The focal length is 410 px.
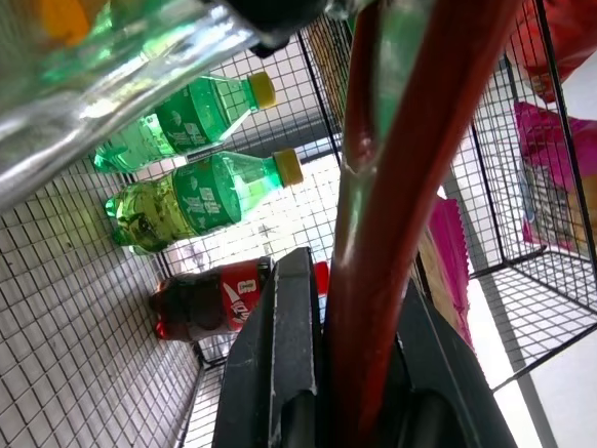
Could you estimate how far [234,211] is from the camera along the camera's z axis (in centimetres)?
34.0

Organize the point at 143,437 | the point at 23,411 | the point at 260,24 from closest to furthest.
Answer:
the point at 260,24, the point at 23,411, the point at 143,437

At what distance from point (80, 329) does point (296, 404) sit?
22.9 centimetres

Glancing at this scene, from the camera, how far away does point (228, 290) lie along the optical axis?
1.152 feet

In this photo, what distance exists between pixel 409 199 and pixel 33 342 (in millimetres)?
219

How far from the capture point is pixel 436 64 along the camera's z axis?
0.044m

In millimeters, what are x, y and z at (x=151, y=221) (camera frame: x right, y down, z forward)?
(-125, -2, 340)

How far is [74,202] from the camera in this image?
290mm

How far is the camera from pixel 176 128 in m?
0.339

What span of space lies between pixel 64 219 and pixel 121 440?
147mm

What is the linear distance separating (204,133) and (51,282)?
172 millimetres

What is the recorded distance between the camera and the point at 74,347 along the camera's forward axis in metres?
0.231

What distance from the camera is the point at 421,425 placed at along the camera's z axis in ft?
0.198

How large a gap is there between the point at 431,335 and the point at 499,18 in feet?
0.157

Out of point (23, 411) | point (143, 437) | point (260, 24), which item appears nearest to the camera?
point (260, 24)

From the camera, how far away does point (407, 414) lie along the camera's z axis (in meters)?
0.061

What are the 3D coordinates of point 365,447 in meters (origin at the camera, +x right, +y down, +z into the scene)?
(0.011, 0.036, 0.065)

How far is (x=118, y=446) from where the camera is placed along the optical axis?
0.240 metres

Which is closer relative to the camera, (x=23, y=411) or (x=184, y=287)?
(x=23, y=411)

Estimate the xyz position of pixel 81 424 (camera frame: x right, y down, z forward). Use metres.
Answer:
(-0.117, 0.109, 0.214)

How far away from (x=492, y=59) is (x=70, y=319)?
25.8 cm

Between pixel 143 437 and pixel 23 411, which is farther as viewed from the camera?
pixel 143 437
